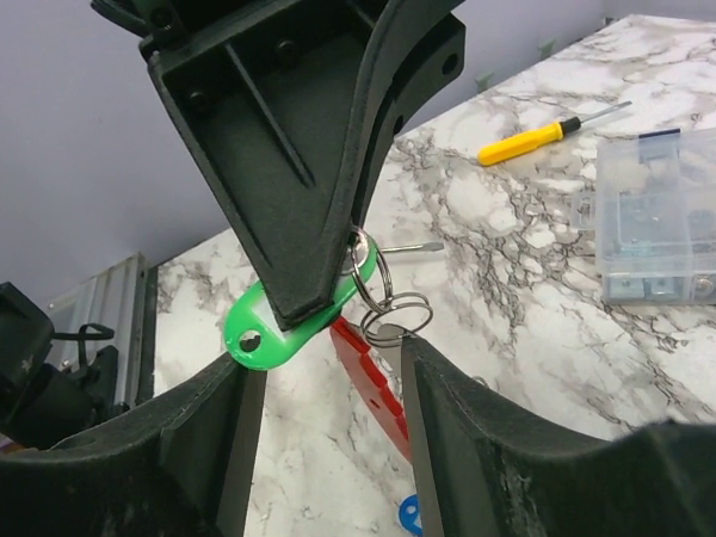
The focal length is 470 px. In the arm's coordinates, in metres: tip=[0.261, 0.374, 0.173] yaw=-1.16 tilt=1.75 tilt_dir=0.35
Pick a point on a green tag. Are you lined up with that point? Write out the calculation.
Green tag: at (248, 319)
Where the gripper would land if lowered straight down: (331, 351)
Gap right in the image ≈ -0.010 m
Gap up in the image ≈ -0.013 m, after correcting for the viewing angle (in raw pixels, the point is above the landing spot)
Image right, in the arm's axes = (cos(yaw), sin(yaw)) = (cos(-1.16), sin(-1.16)) = (0.399, -0.917)
Image up, in the arm's axes = (-sin(yaw), cos(yaw)) = (0.917, 0.399)
Move = gap right * image right + gap up * image up = -0.010 * (0.399, -0.917) + (-0.013) * (0.917, 0.399) = (-0.016, 0.004) m
New position = tip + move = (0.261, 0.374) + (-0.016, 0.004) = (0.245, 0.378) m
Distance to move = sqrt((-0.016)^2 + 0.004^2) = 0.016 m
Lined up (within 0.02 m)? 0.016 < 0.02, so yes
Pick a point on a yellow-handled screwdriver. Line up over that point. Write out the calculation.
Yellow-handled screwdriver: at (525, 142)
Where the gripper would land if lowered straight down: (331, 351)
Gap right in the image ≈ 0.146 m
Gap up in the image ≈ 0.350 m
Image right, in the arm's axes = (cos(yaw), sin(yaw)) = (cos(-1.16), sin(-1.16)) = (0.399, -0.917)
Image up, in the arm's axes = (-sin(yaw), cos(yaw)) = (0.917, 0.399)
Move = gap right * image right + gap up * image up = 0.146 * (0.399, -0.917) + 0.350 * (0.917, 0.399) = (0.379, 0.006) m
New position = tip + move = (0.261, 0.374) + (0.379, 0.006) = (0.640, 0.380) m
Distance to move = sqrt(0.379^2 + 0.006^2) = 0.379 m
Lined up before moving (within 0.02 m)? 0.379 >= 0.02, so no
